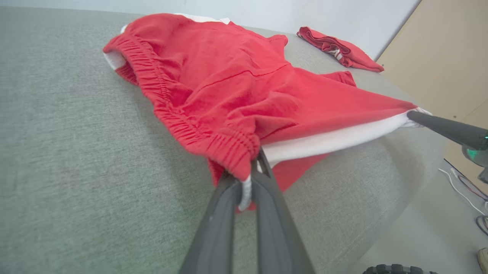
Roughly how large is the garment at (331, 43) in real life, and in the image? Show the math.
Actual size ≈ 21.4 cm
Edges: (305, 26), (373, 70)
Size in pixels = √((373 − 305)² + (70 − 26)²) = 81 px
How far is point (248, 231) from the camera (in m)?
0.136
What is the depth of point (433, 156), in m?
0.312
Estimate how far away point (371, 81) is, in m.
0.426
